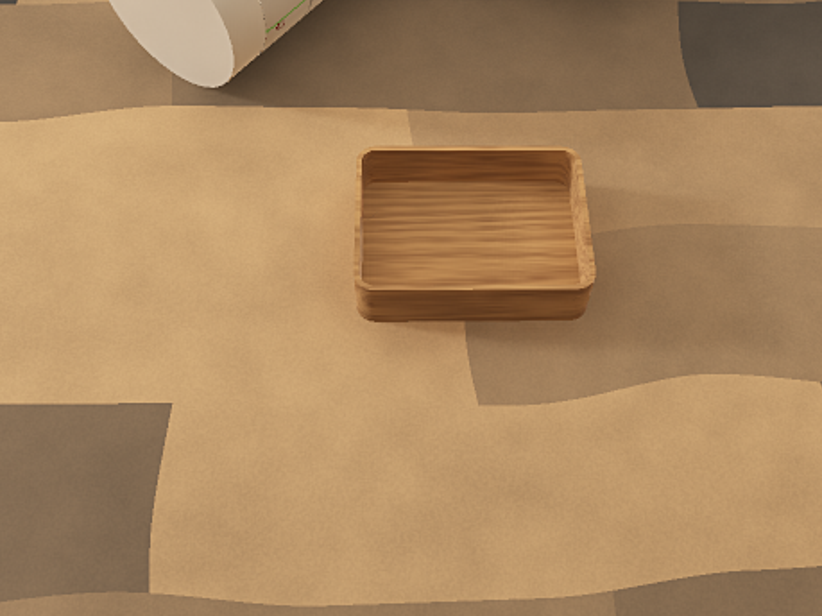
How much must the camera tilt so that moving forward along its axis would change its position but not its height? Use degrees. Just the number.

57

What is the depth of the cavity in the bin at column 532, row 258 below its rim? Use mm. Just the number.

15

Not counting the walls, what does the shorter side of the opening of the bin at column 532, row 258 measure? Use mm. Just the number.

49

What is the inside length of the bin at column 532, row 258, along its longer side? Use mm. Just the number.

64

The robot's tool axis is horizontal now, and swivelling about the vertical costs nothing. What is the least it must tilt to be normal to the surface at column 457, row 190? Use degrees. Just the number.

87

